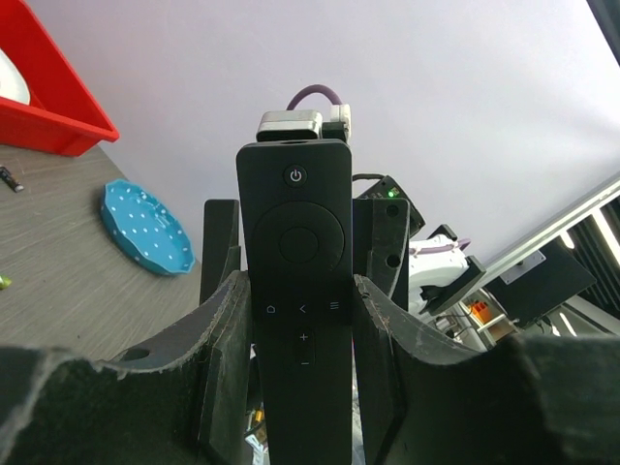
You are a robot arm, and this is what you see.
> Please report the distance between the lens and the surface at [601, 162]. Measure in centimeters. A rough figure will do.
81
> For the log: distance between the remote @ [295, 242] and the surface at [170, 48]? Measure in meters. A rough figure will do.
0.73
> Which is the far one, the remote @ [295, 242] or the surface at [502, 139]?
surface at [502, 139]
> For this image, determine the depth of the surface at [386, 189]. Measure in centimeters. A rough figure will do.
32
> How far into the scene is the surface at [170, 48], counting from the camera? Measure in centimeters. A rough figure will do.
72
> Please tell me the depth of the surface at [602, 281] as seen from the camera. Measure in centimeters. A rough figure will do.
352
